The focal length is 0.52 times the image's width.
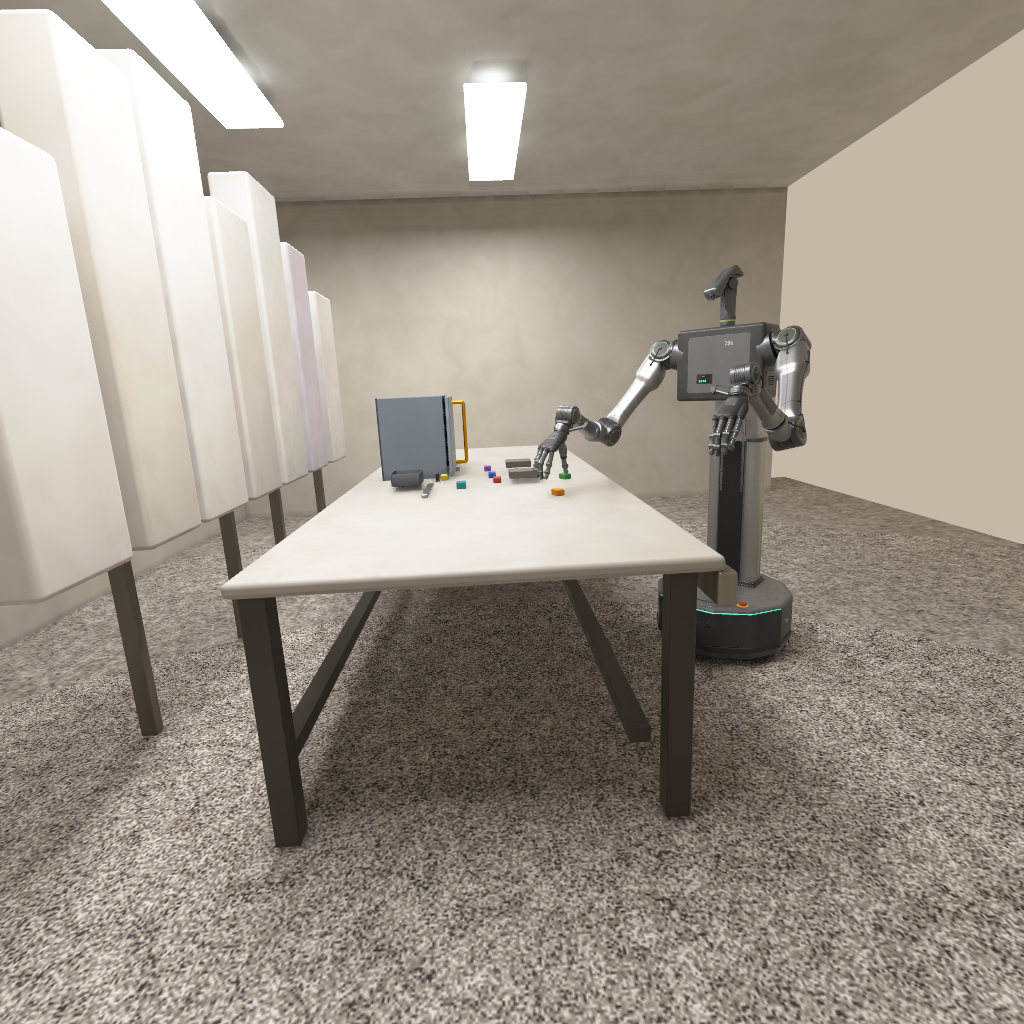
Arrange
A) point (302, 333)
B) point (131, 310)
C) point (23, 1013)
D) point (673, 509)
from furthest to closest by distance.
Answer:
point (673, 509) → point (302, 333) → point (131, 310) → point (23, 1013)

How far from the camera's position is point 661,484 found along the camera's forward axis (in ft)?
19.576

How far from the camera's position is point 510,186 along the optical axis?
506.6 centimetres

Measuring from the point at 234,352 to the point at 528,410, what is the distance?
12.304 ft

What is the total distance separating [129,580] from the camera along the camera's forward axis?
76.42 inches

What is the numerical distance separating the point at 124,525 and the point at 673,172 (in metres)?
5.186

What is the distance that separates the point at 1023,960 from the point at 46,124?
114.30 inches

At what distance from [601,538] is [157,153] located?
181.8cm

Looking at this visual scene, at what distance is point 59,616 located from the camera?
324.8 centimetres

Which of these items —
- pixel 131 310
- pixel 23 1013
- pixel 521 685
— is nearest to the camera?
pixel 23 1013

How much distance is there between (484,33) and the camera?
2.882 meters

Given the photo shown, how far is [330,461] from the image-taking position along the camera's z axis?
358.9cm

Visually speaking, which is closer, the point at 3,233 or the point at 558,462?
the point at 3,233

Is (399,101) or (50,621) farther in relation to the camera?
(399,101)

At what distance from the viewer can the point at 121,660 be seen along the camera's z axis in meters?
2.680

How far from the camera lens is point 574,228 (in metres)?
5.381

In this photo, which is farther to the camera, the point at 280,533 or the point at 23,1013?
the point at 280,533

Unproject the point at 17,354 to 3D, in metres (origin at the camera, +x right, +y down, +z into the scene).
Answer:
(-1.043, -0.332, 1.172)

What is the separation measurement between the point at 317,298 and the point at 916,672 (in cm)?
362.5

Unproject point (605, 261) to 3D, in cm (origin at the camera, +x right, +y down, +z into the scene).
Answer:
(91.8, -245.9, 545.9)

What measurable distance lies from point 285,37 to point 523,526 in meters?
2.969

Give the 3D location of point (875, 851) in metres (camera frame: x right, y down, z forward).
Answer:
(0.929, 0.868, 1.422)

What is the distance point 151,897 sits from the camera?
54.38 inches
